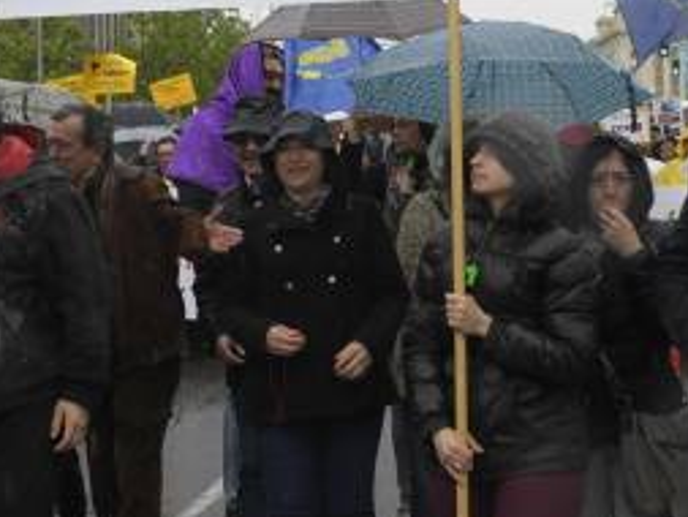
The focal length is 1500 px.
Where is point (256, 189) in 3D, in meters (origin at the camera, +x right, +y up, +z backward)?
(-0.31, 0.25, -5.37)

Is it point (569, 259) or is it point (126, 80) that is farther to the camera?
point (126, 80)

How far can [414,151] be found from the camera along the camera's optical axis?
7.90 meters

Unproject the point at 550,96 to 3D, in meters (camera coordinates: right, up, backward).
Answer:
(1.08, 0.85, -7.84)

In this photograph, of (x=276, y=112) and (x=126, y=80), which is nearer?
(x=276, y=112)

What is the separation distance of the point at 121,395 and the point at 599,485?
1990 millimetres

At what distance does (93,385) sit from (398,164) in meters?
3.99

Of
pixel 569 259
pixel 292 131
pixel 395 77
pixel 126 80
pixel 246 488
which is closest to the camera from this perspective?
pixel 569 259

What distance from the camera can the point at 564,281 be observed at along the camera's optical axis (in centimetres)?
420

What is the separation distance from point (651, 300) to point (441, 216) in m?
1.31

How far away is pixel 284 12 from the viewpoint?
9.83 m

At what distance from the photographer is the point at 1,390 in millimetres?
4449

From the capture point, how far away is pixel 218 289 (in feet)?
17.1

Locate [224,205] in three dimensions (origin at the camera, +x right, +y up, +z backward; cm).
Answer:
(-43, 19, -536)

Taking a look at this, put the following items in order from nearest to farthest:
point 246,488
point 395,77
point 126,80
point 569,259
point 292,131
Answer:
point 569,259 → point 292,131 → point 246,488 → point 395,77 → point 126,80

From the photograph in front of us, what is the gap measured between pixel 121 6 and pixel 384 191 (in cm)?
470

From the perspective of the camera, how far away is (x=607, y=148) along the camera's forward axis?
450 cm

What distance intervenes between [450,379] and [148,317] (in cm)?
163

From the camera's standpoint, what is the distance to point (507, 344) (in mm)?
4156

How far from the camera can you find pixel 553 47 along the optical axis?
8012 millimetres

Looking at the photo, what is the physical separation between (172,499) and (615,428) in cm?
405

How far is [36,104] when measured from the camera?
678cm

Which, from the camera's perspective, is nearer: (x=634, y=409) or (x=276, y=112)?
(x=634, y=409)
